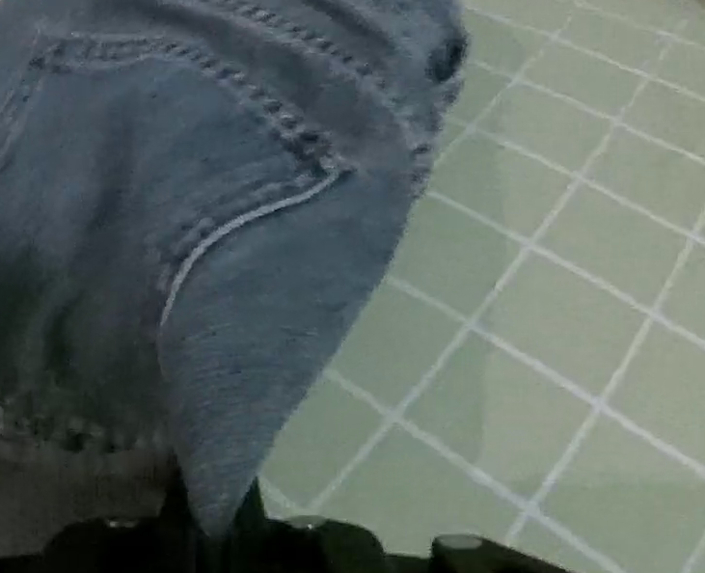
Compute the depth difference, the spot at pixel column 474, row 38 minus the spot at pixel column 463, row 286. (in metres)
~0.078 metres.

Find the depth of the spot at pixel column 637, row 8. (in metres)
~0.307 metres.

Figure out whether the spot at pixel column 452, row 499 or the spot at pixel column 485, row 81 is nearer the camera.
The spot at pixel column 452, row 499.

